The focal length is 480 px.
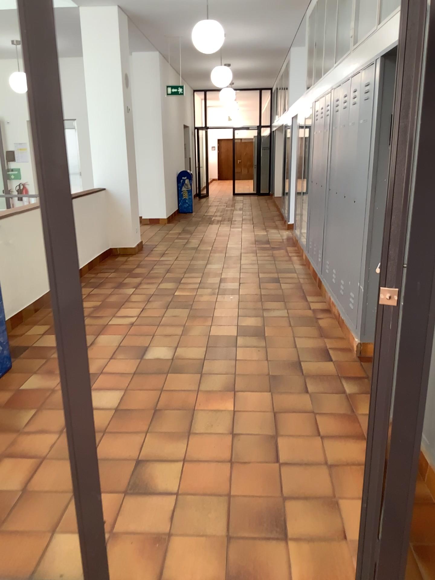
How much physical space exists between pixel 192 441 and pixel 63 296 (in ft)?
5.28

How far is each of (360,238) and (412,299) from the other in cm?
253

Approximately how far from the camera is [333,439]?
267 cm

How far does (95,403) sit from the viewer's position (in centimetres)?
314

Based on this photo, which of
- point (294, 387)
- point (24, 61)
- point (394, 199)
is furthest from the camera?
point (294, 387)

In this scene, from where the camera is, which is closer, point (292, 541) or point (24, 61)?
point (24, 61)

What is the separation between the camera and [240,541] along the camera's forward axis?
1.99 meters

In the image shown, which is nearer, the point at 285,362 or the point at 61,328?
the point at 61,328

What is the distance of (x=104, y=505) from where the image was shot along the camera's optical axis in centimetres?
220

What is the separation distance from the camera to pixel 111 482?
2.36m

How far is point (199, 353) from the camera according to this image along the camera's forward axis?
151 inches

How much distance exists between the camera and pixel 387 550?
161cm

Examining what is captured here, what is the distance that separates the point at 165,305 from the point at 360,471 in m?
2.92

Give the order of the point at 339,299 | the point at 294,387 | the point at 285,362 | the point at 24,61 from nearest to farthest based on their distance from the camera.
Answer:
the point at 24,61, the point at 294,387, the point at 285,362, the point at 339,299

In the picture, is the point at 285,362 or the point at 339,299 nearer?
the point at 285,362

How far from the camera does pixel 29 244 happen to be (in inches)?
187

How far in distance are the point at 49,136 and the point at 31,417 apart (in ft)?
7.17

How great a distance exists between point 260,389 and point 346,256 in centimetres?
153

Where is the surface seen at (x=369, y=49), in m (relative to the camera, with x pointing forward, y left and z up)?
(3.44, -1.09, 1.67)

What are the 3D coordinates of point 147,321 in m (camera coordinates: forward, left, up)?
(4.53, 0.65, -0.36)

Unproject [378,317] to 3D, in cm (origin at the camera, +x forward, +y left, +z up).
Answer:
(143, -48, -10)

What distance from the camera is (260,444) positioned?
2.65 m

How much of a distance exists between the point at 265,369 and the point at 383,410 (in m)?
2.15
